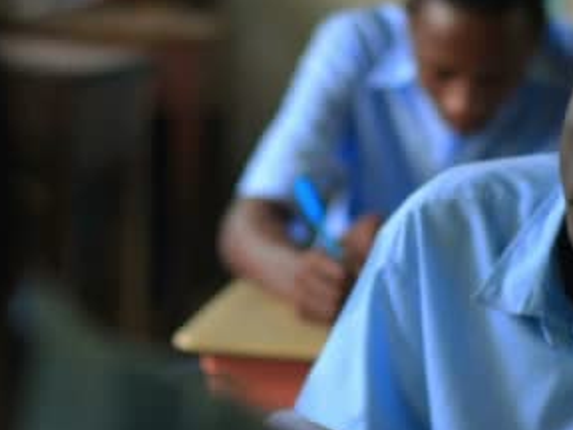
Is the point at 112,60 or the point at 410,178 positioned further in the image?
the point at 112,60

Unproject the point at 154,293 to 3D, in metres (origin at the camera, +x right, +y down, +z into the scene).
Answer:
(-0.38, 0.23, 4.24)

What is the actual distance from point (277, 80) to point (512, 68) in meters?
2.84

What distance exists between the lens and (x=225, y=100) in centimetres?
489

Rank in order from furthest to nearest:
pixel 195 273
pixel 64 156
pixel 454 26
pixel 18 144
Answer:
pixel 195 273
pixel 64 156
pixel 454 26
pixel 18 144

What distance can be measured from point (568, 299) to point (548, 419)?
0.10 m

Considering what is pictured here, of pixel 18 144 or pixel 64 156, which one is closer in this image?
pixel 18 144

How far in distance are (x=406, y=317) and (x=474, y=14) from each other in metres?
0.92

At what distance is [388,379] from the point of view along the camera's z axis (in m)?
1.21

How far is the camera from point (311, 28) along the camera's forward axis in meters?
4.85

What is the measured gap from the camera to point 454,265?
1206 mm

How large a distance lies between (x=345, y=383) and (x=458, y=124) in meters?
0.96

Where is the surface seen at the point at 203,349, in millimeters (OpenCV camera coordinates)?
(-94, 154, 1666)

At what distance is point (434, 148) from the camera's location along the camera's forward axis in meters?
2.23

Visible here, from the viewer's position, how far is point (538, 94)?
2.18 metres

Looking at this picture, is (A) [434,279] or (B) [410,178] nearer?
(A) [434,279]

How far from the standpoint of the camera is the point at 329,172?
2.25 metres

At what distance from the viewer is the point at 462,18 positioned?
6.67ft

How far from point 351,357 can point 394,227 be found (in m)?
0.12

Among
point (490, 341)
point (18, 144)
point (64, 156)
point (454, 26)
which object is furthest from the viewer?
point (64, 156)

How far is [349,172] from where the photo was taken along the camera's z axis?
92.4 inches

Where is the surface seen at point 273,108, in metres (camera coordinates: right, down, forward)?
(-0.04, -0.36, 4.90)

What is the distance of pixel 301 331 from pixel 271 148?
1.88 feet
